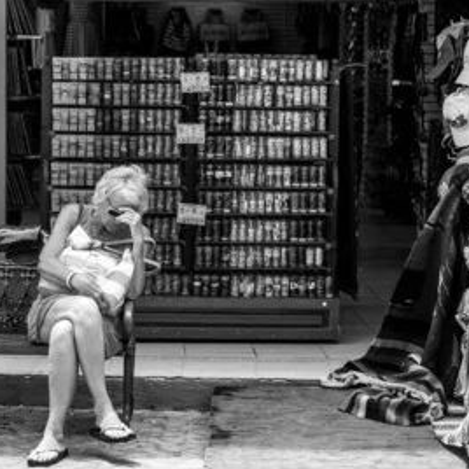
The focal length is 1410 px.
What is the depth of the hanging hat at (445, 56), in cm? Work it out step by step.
Endpoints: (451, 23), (435, 82)
True span ~ 36.8 cm
Span in the image = sqrt((451 - 435)**2 + (82 - 23)**2) = 61 px
Distance = focal length * true span / span in the image = 1410 * 36.8 / 61 = 850.6 cm
